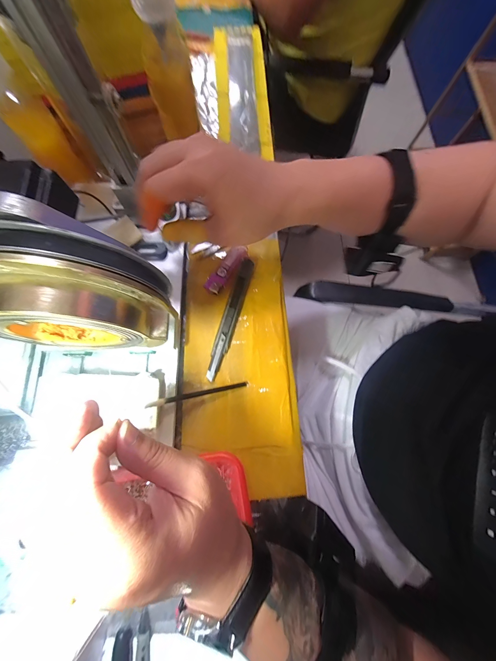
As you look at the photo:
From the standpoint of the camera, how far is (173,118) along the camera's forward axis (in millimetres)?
331

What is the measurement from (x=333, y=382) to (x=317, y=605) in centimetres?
28.8

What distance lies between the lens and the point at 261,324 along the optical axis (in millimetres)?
313

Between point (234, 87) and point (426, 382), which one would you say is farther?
point (234, 87)

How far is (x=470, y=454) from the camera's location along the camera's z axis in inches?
10.66

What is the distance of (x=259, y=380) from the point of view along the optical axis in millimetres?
296

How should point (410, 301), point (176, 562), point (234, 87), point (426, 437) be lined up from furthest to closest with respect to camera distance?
point (410, 301)
point (234, 87)
point (426, 437)
point (176, 562)

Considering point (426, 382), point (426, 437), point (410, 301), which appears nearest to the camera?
point (426, 437)

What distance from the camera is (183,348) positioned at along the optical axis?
0.994ft

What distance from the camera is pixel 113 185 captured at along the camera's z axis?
293 millimetres

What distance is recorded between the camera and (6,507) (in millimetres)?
268

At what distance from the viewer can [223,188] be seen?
202 mm

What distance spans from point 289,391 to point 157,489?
0.180 m

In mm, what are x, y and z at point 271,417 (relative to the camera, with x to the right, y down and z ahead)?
(27, 99, 284)

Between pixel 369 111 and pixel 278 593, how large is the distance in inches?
75.36

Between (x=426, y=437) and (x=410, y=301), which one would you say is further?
(x=410, y=301)

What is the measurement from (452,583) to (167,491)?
1.195 feet

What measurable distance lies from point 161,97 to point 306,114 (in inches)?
25.66

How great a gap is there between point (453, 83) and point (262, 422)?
156.1cm

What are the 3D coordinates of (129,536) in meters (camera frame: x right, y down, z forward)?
(-0.054, 0.094, 0.115)

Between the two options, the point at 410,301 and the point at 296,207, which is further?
the point at 410,301

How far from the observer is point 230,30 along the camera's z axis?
445 millimetres

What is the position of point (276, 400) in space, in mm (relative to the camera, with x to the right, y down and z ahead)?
(33, 81, 290)
